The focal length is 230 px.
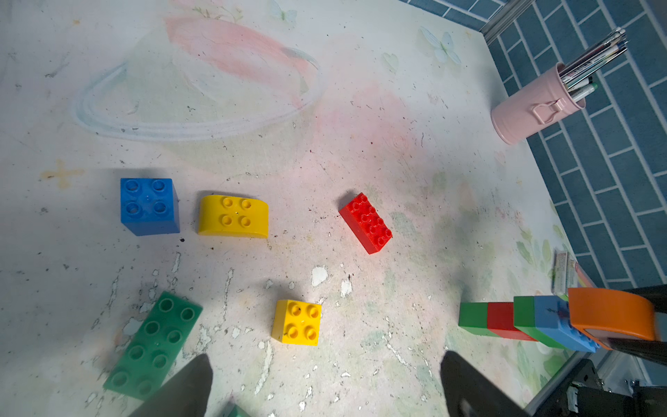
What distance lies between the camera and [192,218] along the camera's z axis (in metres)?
0.218

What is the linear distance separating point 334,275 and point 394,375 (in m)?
0.125

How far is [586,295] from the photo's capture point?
0.208 m

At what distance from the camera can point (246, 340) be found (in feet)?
0.692

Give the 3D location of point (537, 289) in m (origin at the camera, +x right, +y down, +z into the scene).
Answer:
(0.388, 0.113, 0.427)

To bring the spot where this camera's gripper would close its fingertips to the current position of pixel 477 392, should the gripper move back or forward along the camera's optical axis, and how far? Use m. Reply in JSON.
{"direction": "back", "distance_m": 0.025}

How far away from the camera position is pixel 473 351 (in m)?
0.322

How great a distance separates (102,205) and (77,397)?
131mm

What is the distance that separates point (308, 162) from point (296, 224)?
7.7 centimetres

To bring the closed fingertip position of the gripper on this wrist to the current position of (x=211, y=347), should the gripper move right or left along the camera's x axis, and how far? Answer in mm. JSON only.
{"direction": "left", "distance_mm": 97}

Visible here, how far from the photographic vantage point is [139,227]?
0.591ft

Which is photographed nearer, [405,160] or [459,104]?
[405,160]

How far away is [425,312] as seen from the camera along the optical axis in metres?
0.303

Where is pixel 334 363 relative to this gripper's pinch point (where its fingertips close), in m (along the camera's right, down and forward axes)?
(0.008, 0.083, 0.143)

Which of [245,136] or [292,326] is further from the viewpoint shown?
[245,136]

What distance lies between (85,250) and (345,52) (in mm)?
398

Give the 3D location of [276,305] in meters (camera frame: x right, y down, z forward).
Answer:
(-0.048, 0.074, 0.225)

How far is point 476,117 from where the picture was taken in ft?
1.626

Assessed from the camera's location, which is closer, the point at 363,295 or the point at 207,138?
the point at 207,138

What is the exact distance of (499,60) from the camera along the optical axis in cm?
66.1

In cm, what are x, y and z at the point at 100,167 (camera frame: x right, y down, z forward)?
(-19.2, -4.5, 19.9)

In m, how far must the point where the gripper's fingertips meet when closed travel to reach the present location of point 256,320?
0.143

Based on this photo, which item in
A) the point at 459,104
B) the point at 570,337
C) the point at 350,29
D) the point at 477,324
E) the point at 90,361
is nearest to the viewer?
the point at 90,361

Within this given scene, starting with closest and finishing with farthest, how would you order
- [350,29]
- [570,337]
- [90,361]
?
[90,361]
[570,337]
[350,29]

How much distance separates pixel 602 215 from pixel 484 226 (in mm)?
391

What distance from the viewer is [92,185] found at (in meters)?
0.194

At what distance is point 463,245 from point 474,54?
489 millimetres
